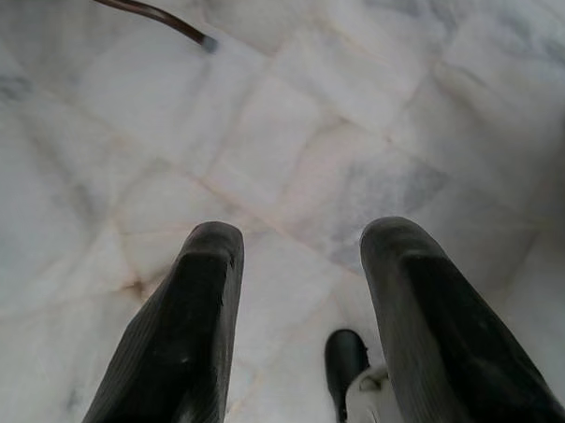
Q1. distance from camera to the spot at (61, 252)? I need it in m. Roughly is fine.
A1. Its depth is about 0.71 m.

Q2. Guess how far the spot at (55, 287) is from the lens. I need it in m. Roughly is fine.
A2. Its depth is about 0.68 m.

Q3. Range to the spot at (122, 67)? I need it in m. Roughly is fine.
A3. 0.83 m.

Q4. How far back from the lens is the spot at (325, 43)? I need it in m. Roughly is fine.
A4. 0.77 m or so.

